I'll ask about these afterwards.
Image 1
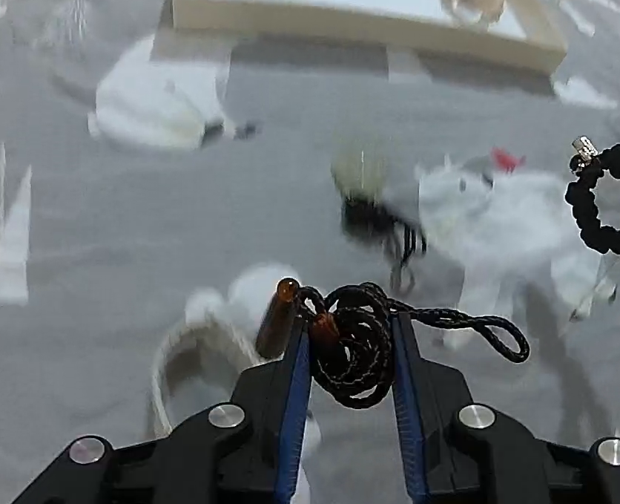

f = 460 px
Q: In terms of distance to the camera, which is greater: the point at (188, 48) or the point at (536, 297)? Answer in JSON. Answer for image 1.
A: {"result": "point at (188, 48)"}
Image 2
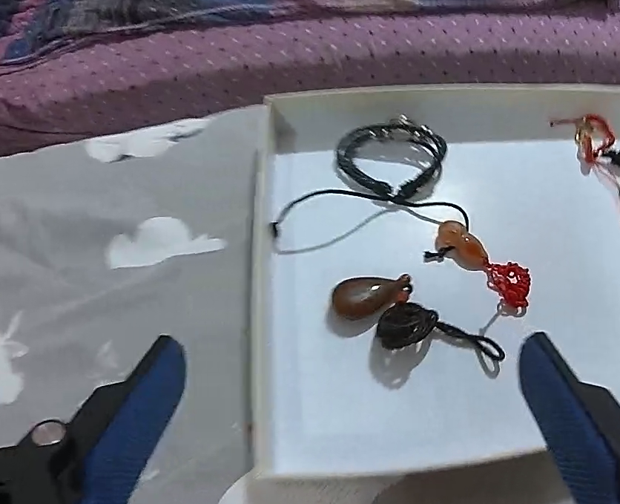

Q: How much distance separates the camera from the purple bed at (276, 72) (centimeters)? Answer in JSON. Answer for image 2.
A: {"result_cm": 87.8}
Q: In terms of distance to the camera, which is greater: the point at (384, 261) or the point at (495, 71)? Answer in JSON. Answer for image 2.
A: {"result": "point at (495, 71)"}
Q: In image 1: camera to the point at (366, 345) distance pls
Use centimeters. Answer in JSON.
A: {"result_cm": 12.0}
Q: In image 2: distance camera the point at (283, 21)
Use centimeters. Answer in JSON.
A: {"result_cm": 88.4}
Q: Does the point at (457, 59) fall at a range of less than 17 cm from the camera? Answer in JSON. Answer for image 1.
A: {"result": false}
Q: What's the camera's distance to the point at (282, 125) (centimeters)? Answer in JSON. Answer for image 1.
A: {"result_cm": 27.4}
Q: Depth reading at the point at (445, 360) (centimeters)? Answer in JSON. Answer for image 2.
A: {"result_cm": 22.9}
